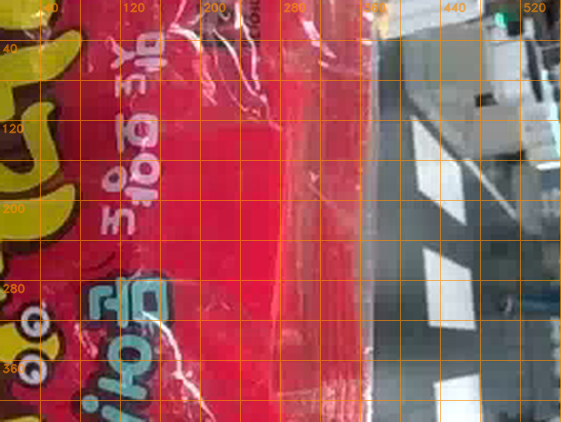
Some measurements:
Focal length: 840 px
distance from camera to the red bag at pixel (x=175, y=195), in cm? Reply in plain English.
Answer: Looks like 13.8 centimetres.
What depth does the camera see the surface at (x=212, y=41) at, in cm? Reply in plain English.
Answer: I'd say 14.2 centimetres.
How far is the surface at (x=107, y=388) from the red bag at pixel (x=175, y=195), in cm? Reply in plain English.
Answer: Around 3.5 centimetres.
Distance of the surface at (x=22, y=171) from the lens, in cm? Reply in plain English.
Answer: I'd say 14.2 centimetres.
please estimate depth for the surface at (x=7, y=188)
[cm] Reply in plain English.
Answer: Maybe 14.2 centimetres.
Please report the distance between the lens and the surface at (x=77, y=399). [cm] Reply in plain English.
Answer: The depth is 13.8 centimetres.
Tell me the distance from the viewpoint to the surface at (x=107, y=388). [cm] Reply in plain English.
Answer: It's roughly 13.7 centimetres from the lens.
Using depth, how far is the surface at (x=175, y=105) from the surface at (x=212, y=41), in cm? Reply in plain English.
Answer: My estimate is 1.2 centimetres.
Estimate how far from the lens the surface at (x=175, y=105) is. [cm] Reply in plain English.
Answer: Depth: 14.0 centimetres.
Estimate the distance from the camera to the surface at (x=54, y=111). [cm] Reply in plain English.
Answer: 14.1 centimetres or so.
